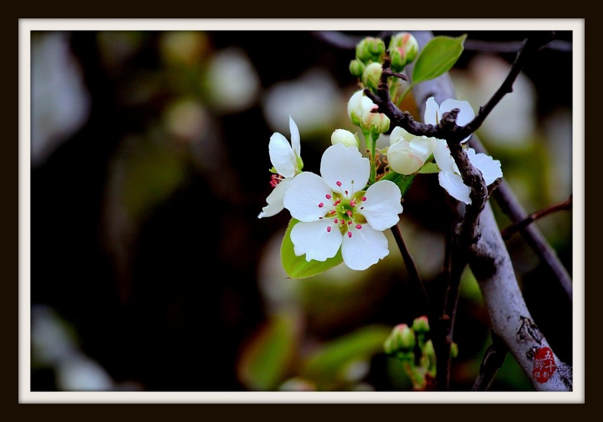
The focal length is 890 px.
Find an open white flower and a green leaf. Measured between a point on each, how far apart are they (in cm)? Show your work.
Open white flower: pixel (343, 209), depth ≈ 25.2 cm
Green leaf: pixel (345, 354), depth ≈ 34.7 cm
Offset across the image ≈ 5.7 cm
Depth offset = 34.7 - 25.2 = 9.5 cm
Distance = sqrt(offset across the image^2 + depth offset^2) = sqrt(5.7^2 + 9.5^2) = 11.1 cm
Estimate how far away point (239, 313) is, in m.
0.390
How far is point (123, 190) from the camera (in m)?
0.403
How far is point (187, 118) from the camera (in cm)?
40.6
